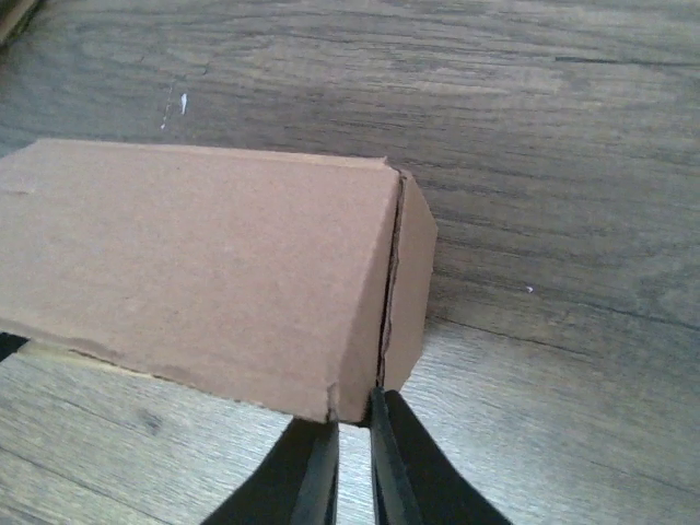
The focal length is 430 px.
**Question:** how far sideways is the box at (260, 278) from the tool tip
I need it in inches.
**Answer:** left: 0.7in

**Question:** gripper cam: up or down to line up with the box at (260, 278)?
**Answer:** up

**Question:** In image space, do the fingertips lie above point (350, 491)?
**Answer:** yes

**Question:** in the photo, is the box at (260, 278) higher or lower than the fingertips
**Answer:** higher

